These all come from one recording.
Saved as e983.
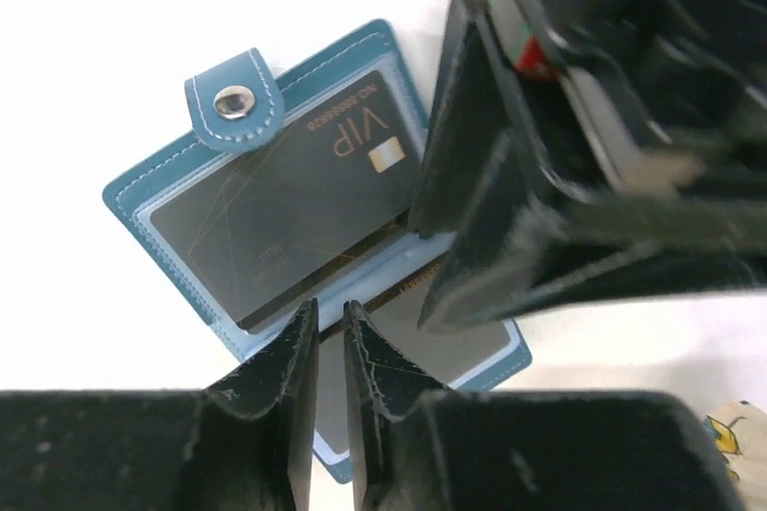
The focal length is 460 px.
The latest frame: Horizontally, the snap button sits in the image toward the left.
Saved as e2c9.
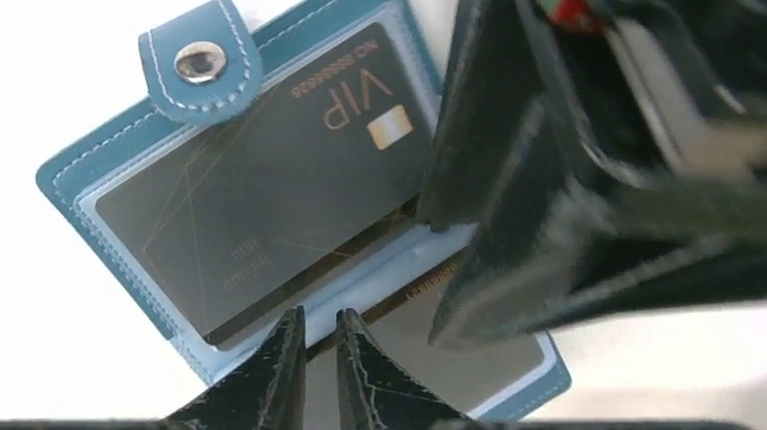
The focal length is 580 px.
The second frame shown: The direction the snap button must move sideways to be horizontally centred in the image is right.
